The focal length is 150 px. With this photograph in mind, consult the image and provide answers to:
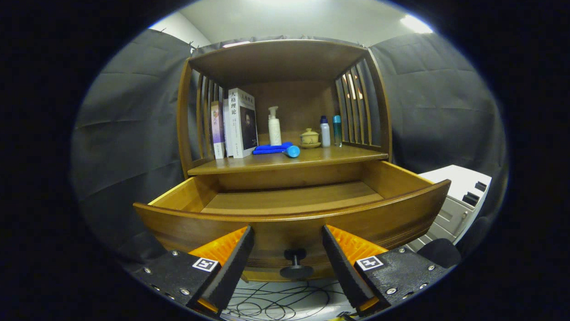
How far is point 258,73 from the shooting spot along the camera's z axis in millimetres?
497

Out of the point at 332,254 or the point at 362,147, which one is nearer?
the point at 332,254

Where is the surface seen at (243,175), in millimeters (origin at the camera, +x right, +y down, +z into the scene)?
(-131, 55, 457)

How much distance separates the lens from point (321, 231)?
0.449ft

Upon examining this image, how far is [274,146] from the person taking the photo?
20.53 inches

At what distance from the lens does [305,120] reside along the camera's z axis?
65.4 centimetres

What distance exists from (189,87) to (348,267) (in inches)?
19.53

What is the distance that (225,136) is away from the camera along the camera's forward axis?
496 mm

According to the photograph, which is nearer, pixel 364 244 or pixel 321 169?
pixel 364 244

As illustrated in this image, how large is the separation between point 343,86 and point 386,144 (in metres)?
0.376

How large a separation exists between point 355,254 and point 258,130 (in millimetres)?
641

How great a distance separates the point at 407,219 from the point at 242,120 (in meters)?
0.518

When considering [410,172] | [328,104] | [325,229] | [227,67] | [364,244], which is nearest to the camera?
[364,244]

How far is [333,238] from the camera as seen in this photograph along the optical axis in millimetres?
109

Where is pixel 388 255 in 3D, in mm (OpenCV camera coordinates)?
(65, 68, 57)

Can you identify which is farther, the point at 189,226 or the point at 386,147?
the point at 386,147

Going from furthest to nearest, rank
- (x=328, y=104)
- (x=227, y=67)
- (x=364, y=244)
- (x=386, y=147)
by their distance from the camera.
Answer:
(x=328, y=104) → (x=227, y=67) → (x=386, y=147) → (x=364, y=244)

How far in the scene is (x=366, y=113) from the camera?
0.407m

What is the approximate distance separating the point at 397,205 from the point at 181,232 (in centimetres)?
27.9

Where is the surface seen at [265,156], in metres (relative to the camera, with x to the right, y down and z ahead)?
(-0.062, -0.016, 0.471)

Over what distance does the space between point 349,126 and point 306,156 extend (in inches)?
11.62

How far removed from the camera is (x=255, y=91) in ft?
2.017

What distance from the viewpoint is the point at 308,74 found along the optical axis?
540mm
